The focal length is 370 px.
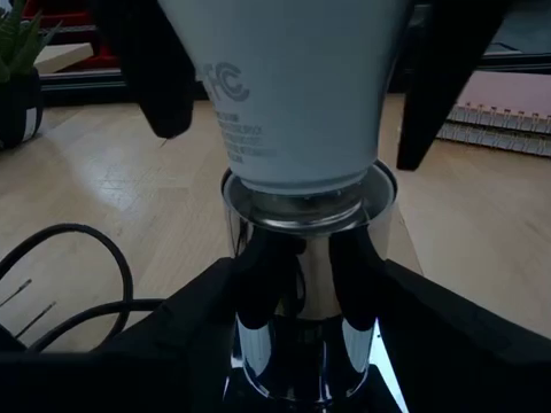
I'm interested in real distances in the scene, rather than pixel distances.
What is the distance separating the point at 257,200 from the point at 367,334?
0.05 meters

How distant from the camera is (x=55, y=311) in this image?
0.16 metres

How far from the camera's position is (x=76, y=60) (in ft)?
2.45

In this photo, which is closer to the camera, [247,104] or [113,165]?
[247,104]

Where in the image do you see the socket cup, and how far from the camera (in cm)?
(308,270), 8.6 cm

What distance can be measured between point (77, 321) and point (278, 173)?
11.7 centimetres

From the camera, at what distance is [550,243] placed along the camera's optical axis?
0.18 metres

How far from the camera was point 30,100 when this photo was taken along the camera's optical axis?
12.31 inches

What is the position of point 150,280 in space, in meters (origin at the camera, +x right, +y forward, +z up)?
(-0.057, 0.169, -0.034)

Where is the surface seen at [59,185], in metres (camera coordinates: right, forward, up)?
(-0.150, 0.254, 0.015)

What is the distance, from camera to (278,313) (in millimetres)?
95

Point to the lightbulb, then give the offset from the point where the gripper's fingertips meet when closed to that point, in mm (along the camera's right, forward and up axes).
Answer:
(285, 96), offset (-7, -42, 40)

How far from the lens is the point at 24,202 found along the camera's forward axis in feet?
0.78

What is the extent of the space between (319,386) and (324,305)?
29 mm

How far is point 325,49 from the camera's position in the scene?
61 millimetres

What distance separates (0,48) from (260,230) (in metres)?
0.30

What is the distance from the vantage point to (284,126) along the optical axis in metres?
0.07

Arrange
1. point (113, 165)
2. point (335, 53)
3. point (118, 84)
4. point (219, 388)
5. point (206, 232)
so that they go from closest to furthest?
point (335, 53) < point (219, 388) < point (206, 232) < point (113, 165) < point (118, 84)
